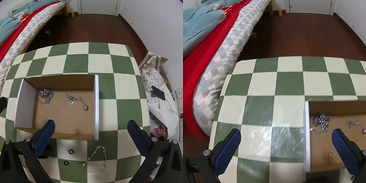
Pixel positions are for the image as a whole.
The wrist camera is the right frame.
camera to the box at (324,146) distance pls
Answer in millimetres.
Around 199 millimetres.

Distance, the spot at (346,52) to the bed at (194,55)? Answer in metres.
Roughly 1.333 metres in a straight line.

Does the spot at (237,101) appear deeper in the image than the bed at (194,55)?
No.

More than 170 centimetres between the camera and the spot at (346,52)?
No.

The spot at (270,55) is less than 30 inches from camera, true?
No.

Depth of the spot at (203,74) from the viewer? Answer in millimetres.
The depth is 340 millimetres.

